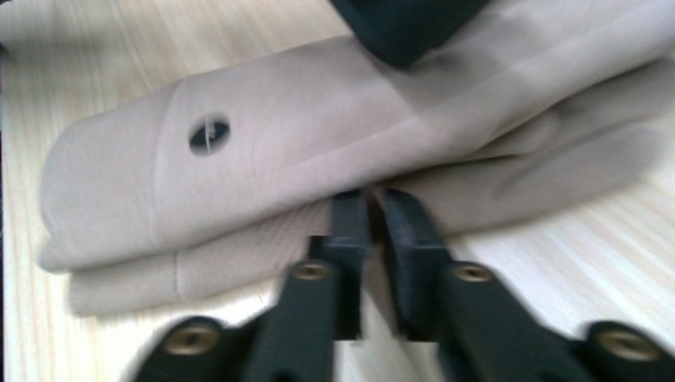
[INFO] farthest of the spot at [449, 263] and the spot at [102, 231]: spot at [102, 231]
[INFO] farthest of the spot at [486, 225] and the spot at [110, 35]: spot at [110, 35]
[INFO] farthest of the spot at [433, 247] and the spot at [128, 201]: spot at [128, 201]
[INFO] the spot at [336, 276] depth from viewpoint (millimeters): 66
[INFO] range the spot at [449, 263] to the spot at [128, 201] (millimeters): 90
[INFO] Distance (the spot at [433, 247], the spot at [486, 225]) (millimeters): 31
